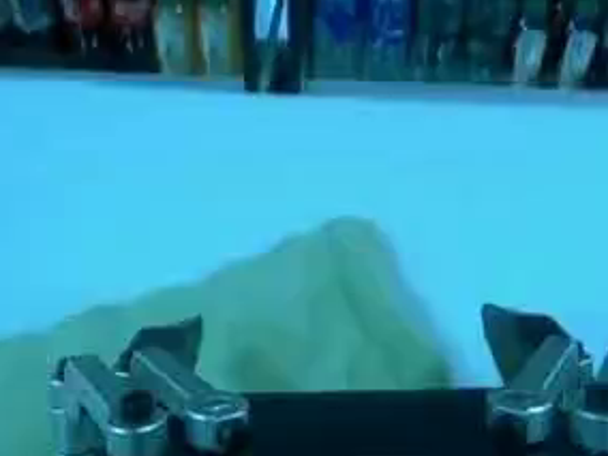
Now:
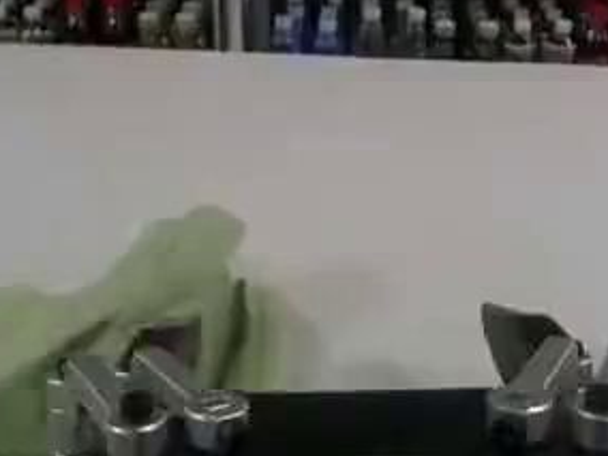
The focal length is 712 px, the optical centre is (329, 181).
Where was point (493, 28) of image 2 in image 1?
out of view
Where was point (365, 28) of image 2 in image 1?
out of view
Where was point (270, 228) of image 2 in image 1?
out of view
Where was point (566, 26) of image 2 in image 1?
out of view
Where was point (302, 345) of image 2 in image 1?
out of view
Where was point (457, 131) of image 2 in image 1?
out of view
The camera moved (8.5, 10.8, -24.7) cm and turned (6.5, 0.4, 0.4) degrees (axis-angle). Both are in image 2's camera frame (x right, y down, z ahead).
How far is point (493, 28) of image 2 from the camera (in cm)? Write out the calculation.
In image 1: out of view, so can't triangulate
Depth by eye ≈ 132.0 cm
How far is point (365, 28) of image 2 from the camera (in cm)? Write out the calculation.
In image 1: out of view, so can't triangulate
Depth by eye ≈ 132.0 cm
